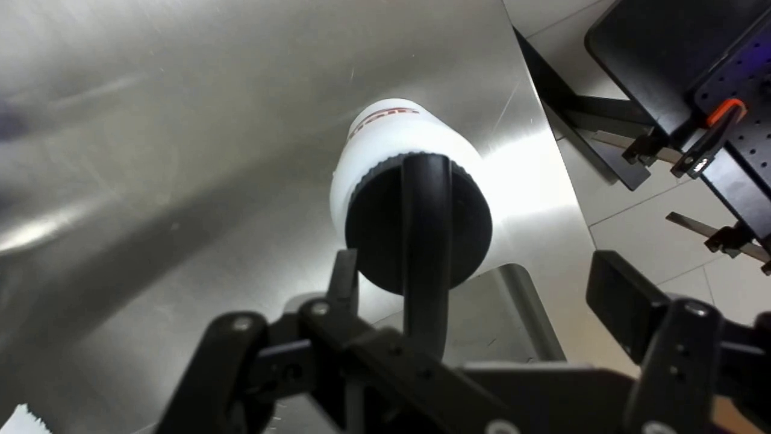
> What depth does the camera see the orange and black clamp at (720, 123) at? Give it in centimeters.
53.0 cm.
